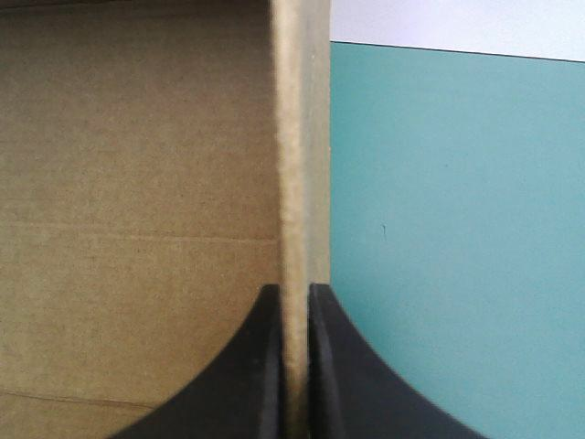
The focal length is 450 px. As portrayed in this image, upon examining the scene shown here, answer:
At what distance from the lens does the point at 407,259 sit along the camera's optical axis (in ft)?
1.373

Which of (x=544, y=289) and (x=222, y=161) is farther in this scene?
(x=544, y=289)

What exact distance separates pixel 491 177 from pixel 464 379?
0.184 metres

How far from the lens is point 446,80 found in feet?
1.587

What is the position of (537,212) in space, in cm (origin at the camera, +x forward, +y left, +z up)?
(41.2, -22.2, -1.3)

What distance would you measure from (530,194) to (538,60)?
15.2cm

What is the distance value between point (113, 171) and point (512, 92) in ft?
1.395

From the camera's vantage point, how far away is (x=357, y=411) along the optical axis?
0.067m

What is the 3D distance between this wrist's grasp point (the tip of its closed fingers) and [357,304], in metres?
0.302

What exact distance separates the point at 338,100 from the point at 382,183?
114 millimetres

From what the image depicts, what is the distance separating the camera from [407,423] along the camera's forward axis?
0.063m

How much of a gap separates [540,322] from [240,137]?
33.2 centimetres

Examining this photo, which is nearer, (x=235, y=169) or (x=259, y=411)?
(x=259, y=411)

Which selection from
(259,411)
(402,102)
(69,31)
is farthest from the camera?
(402,102)

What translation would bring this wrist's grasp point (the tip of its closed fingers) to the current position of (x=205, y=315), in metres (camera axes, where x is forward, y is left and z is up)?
(0.053, 0.035, -0.014)

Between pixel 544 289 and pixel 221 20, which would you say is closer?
pixel 221 20

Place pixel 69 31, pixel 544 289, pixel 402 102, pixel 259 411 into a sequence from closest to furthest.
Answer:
pixel 259 411 < pixel 69 31 < pixel 544 289 < pixel 402 102

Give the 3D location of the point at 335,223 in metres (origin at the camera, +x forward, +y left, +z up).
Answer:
(0.447, -0.044, -0.025)

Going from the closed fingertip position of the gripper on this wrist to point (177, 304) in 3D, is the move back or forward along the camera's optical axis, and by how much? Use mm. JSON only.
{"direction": "forward", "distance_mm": 52}

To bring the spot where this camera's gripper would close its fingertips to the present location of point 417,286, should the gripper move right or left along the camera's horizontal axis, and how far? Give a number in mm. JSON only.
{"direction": "right", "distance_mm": 112}

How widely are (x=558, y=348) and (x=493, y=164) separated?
6.73 inches

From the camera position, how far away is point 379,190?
450 millimetres

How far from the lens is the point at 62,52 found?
6.41 inches

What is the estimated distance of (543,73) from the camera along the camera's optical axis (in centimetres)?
46.5

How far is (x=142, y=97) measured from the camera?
0.163m

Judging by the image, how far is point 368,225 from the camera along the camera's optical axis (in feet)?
1.439

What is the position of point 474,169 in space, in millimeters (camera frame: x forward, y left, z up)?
(439, -177, 28)
